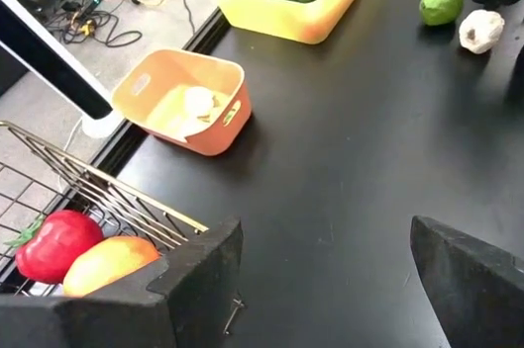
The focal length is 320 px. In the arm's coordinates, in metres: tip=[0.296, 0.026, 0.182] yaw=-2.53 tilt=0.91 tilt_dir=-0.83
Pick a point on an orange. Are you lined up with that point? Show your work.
Orange: pixel (123, 253)
Spot straight below the gripper: (349, 312)
Gap right in the image ≈ -0.184 m
Gap up in the image ≈ 0.042 m
Image right, in the arm's axes = (cos(yaw), sin(yaw)) = (cos(-2.53), sin(-2.53)) = (-0.819, -0.574)
Image up, in the arm's axes = (-sin(yaw), cos(yaw)) = (0.574, -0.819)
Move = gap right × image right + gap up × image up = -0.184 × (-0.819, -0.574) + 0.042 × (0.574, -0.819) = (0.175, 0.071) m
Goal = tip + move = (0.296, 0.026) + (0.175, 0.071) = (0.471, 0.097) m
Distance to move = √(0.175² + 0.071²) = 0.189 m
Lined up (within 0.02 m)? 0.189 ≥ 0.02, so no
